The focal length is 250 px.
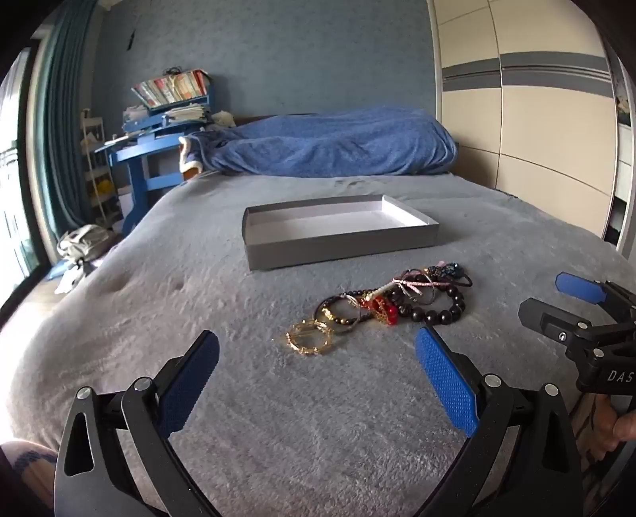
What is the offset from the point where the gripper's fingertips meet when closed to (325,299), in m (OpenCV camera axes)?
(0.008, 0.002, 0.118)

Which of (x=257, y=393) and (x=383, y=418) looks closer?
(x=383, y=418)

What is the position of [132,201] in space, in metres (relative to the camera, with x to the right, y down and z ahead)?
(-1.439, -0.477, 1.457)

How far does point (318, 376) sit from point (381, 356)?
0.052 metres

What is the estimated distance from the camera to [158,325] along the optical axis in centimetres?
20.6

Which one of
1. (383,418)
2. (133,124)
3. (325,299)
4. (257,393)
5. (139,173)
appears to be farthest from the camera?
(139,173)

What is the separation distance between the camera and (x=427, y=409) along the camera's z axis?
13.0 cm

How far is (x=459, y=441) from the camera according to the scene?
10.2cm

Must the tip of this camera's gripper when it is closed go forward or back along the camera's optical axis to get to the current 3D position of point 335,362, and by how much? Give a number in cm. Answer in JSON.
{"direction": "forward", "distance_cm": 4.7}

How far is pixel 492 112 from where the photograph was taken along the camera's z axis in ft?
3.691

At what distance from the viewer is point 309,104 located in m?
1.623

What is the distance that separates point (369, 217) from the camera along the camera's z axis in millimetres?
470

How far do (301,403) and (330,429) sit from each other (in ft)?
0.092

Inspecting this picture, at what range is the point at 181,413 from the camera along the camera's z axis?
0.065 metres

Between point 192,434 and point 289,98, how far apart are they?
2.011 meters

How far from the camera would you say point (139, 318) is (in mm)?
211

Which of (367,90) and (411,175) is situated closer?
(411,175)

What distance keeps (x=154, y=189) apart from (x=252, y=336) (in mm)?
2011

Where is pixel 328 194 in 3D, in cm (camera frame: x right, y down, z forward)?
(3.0, -19.0, 66.5)

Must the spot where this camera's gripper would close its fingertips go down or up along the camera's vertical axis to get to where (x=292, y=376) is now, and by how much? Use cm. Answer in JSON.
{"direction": "down", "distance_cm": 4.9}

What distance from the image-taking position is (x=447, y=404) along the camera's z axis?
0.070 metres

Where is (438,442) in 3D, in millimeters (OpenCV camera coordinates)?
(73, 109, 106)

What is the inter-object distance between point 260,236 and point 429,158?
3.214 feet

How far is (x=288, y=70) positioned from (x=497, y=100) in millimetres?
1546

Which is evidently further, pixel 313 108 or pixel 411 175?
pixel 313 108

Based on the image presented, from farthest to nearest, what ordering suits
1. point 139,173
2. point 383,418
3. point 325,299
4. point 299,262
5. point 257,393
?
1. point 139,173
2. point 299,262
3. point 325,299
4. point 257,393
5. point 383,418

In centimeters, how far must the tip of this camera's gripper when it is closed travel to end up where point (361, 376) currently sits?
6.6
